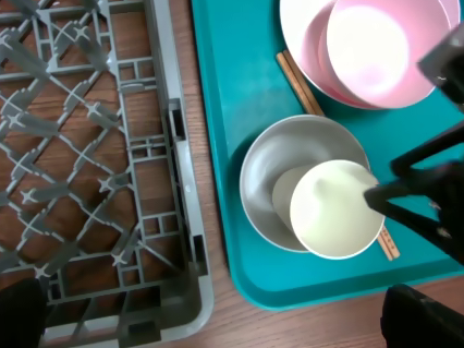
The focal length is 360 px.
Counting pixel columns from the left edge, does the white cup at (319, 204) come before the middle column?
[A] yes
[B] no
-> B
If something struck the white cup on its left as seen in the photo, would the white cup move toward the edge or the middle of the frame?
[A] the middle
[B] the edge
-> B
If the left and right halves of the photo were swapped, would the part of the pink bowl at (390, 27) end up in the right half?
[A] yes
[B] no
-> B
